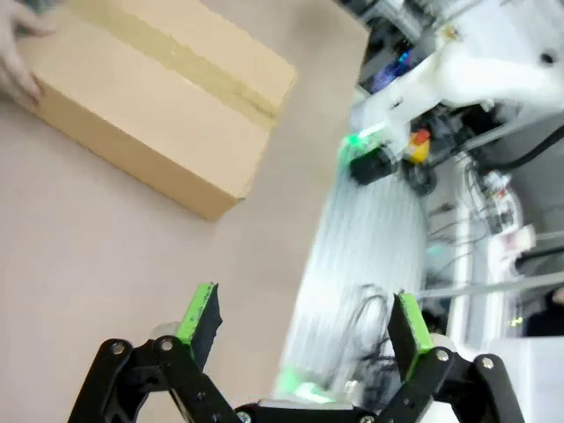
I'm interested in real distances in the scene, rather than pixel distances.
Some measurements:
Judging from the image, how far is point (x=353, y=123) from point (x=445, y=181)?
18.9 inches
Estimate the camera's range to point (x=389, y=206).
34.1 inches
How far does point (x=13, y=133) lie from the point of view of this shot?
12.3 inches
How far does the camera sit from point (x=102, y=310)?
13.4 inches
